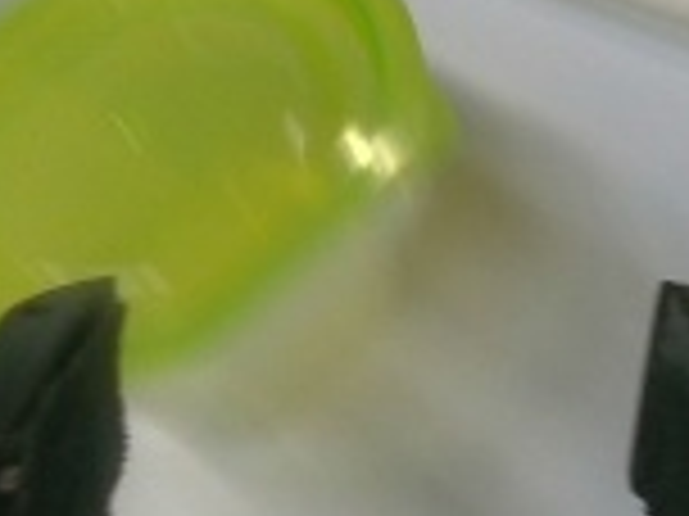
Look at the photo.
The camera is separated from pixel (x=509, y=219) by 22.2 cm.
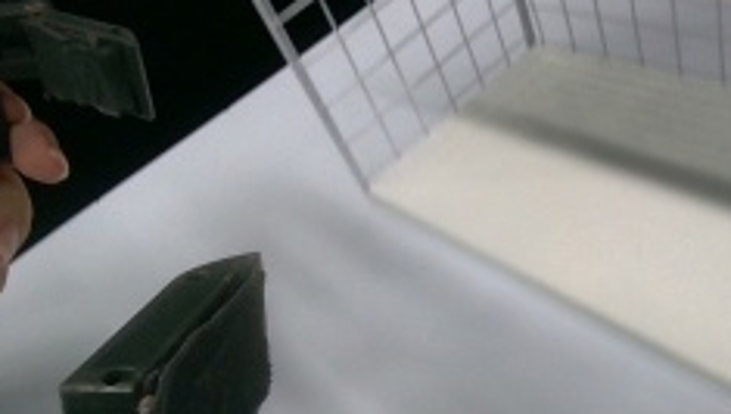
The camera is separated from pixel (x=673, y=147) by 32.3 cm.
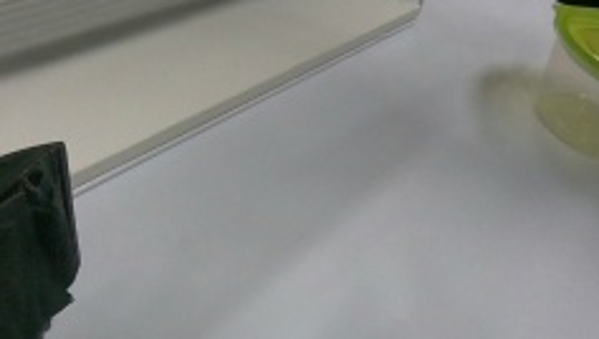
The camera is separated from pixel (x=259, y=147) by 29.3 cm.
